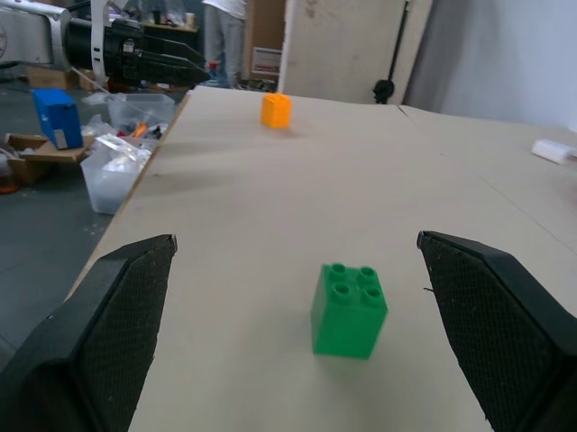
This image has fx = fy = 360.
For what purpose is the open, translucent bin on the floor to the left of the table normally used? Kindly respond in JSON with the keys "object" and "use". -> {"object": "translucent bin", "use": "storing items"}
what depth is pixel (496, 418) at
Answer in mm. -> 69
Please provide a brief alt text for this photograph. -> Gripper approaching a green block on a table
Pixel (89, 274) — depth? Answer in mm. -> 72
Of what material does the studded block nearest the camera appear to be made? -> It appears to be made of plastic.
